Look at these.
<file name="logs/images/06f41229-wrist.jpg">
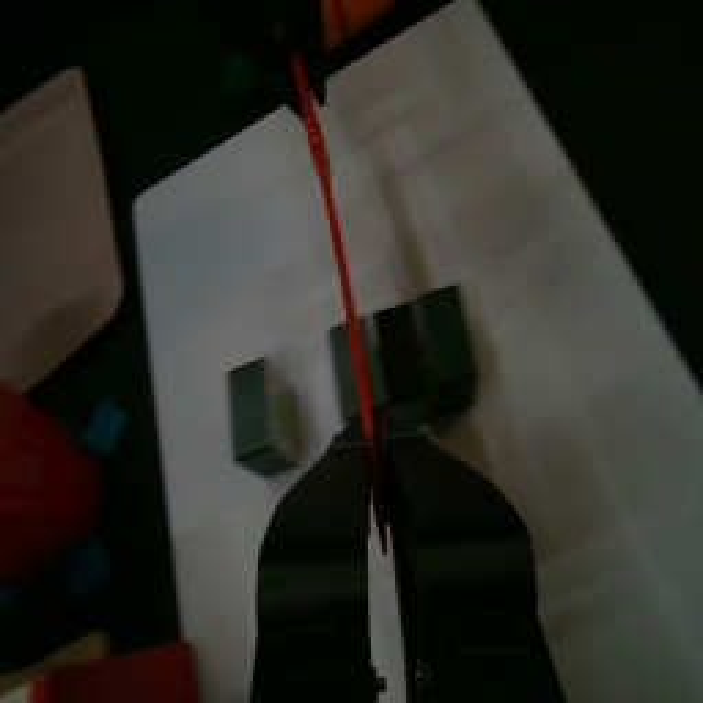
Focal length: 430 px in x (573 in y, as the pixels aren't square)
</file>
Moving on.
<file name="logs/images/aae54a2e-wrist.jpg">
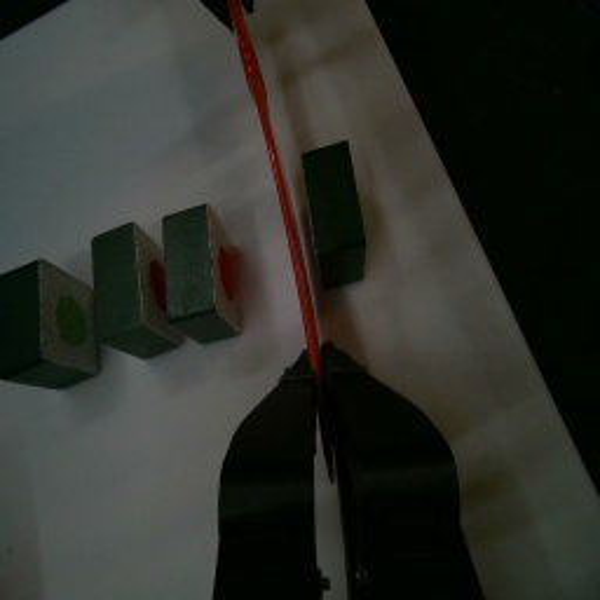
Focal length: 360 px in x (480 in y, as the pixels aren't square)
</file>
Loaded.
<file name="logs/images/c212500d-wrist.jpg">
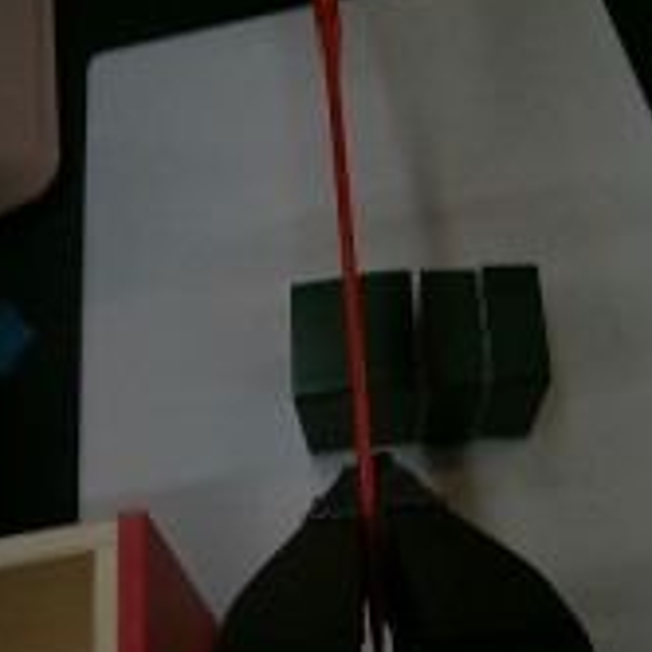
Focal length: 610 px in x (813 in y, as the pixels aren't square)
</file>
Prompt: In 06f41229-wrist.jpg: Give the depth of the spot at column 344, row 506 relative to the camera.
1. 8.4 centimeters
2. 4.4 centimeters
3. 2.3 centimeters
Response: 1. 8.4 centimeters

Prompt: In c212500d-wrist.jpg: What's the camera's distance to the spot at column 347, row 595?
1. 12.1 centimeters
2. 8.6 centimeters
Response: 2. 8.6 centimeters

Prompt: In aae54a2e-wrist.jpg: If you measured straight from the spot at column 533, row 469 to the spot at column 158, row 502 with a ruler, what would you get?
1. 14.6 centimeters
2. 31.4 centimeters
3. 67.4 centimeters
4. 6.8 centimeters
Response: 1. 14.6 centimeters

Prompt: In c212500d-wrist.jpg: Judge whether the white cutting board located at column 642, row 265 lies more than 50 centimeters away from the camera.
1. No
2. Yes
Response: 1. No

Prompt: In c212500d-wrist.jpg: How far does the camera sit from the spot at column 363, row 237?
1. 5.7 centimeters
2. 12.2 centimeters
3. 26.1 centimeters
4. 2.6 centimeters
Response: 3. 26.1 centimeters

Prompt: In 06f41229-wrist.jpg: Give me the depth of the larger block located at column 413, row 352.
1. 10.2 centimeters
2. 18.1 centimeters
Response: 2. 18.1 centimeters

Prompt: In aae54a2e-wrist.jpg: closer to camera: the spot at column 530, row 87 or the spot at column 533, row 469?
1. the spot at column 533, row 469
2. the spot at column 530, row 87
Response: 1. the spot at column 533, row 469

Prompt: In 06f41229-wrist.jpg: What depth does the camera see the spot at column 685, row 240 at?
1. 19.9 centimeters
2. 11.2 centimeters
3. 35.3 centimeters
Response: 1. 19.9 centimeters

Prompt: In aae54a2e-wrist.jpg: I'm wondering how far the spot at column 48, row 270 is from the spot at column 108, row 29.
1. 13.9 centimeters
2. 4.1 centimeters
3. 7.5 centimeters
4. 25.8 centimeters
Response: 1. 13.9 centimeters

